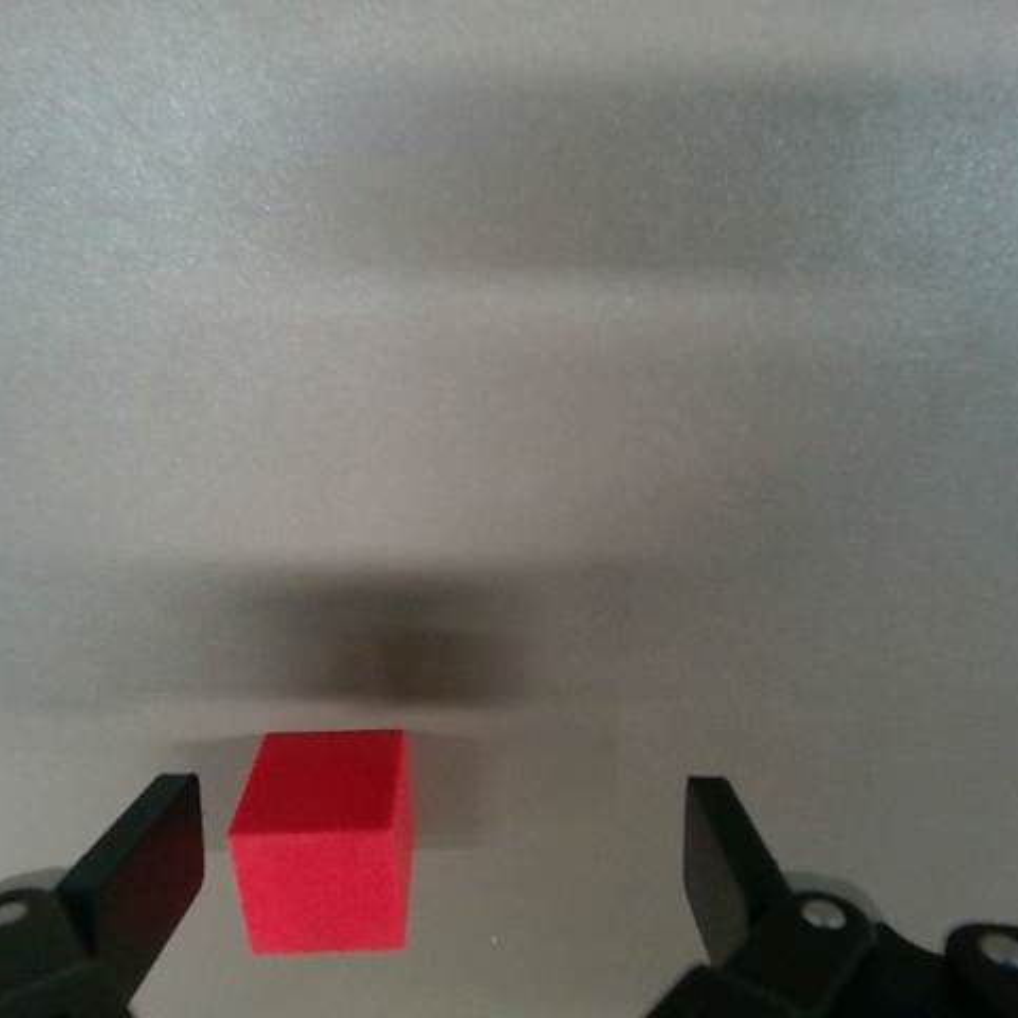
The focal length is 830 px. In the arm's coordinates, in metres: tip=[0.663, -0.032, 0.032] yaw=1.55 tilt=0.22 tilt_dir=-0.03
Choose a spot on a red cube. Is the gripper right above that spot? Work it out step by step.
Red cube: at (321, 838)
Going straight down, the gripper lands at: (454, 727)
Gap right in the picture ≈ -0.027 m
Gap up in the picture ≈ -0.008 m
Picture right, in the arm's axes = (cos(yaw), sin(yaw)) = (cos(1.55), sin(1.55)) = (0.021, 1.000)
Picture up, in the arm's axes = (-sin(yaw), cos(yaw)) = (-1.000, 0.021)
Move = gap right × picture right + gap up × picture up = -0.027 × (0.021, 1.000) + (-0.008) × (-1.000, 0.021) = (0.007, -0.027) m
Goal = tip + move = (0.663, -0.032) + (0.007, -0.027) = (0.670, -0.059) m
Length of the move = √(0.007² + (-0.027)²) = 0.028 m
Lined up (within 0.02 m)? 0.028 ≥ 0.02, so no
